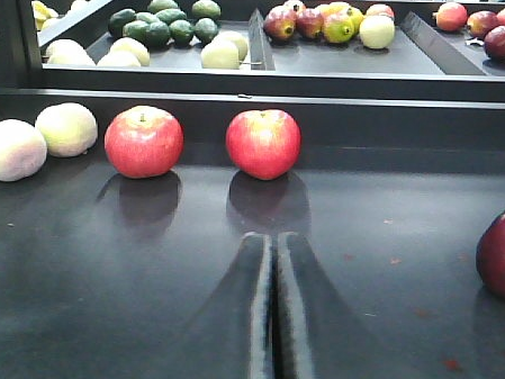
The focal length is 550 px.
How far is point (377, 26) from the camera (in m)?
1.33
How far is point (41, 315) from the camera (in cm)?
49.8
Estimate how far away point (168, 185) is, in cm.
72.4
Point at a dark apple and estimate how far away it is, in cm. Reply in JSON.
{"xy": [261, 137], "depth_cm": 70.3}
